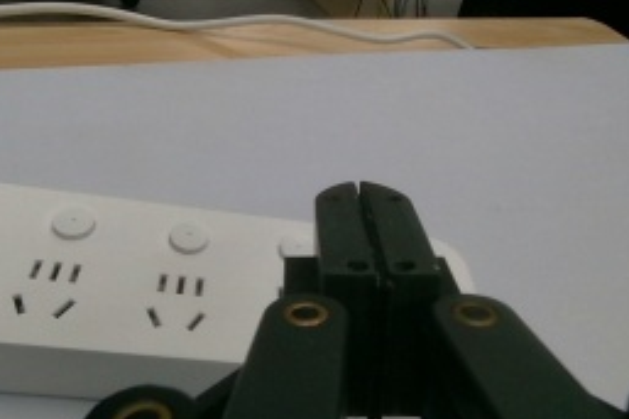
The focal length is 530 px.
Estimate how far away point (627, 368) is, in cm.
23.8
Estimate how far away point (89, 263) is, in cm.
18.4
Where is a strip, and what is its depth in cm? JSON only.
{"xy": [91, 285], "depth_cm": 17.7}
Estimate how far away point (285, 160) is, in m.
0.298
